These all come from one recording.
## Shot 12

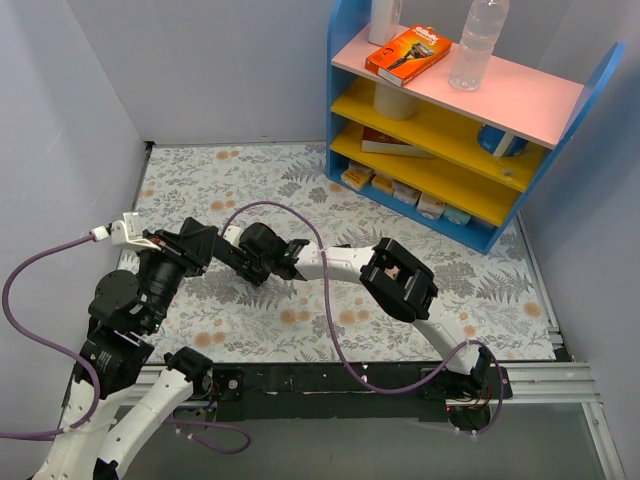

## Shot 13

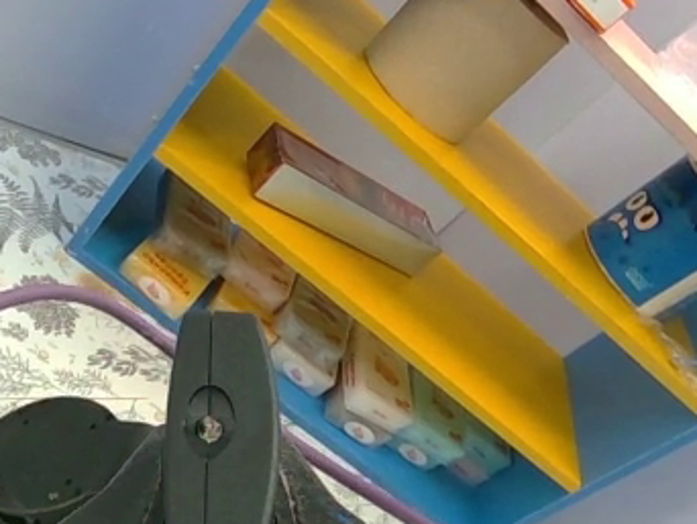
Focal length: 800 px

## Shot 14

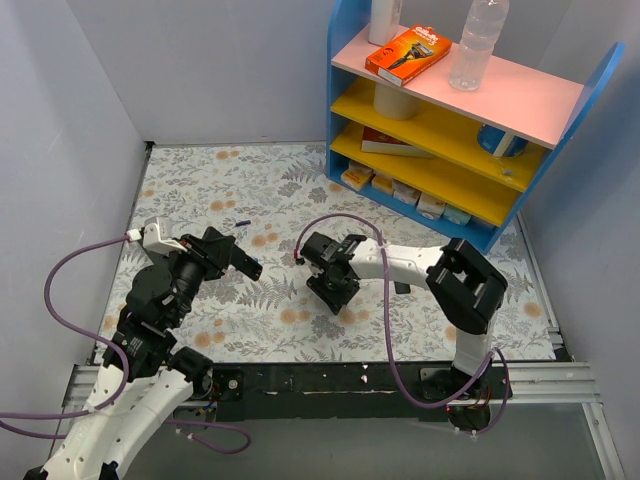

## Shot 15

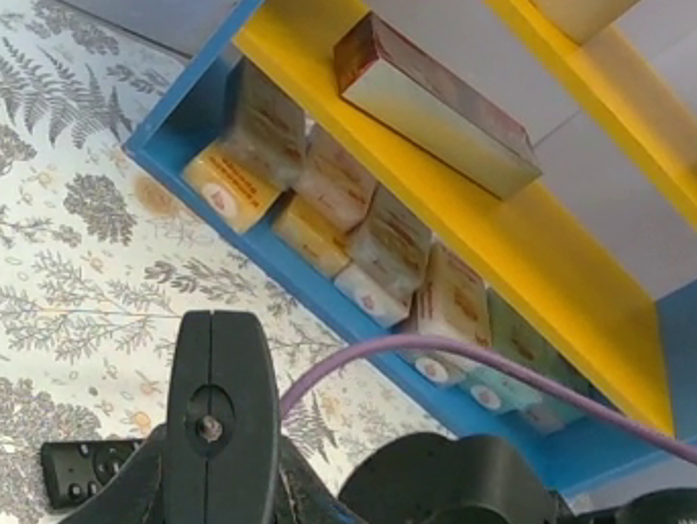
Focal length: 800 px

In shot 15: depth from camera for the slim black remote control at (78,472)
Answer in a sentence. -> The camera is separated from the slim black remote control at (78,472) by 16.6 inches.
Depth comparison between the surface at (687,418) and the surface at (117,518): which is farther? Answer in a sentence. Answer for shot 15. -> In terms of distance to the camera, between the surface at (687,418) and the surface at (117,518) the larger belongs to the surface at (687,418).
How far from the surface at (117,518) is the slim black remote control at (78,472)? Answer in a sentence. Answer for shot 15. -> The vector from the slim black remote control at (78,472) to the surface at (117,518) has a length of 14.3 inches.
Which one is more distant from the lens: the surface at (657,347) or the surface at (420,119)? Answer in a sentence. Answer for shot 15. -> Of the surface at (657,347) and the surface at (420,119), the one sitting further away is the surface at (657,347).
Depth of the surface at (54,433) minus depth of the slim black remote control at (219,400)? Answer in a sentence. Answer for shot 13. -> The distance from the camera to the surface at (54,433) minus the distance to the slim black remote control at (219,400) comes out to 7.0 inches.
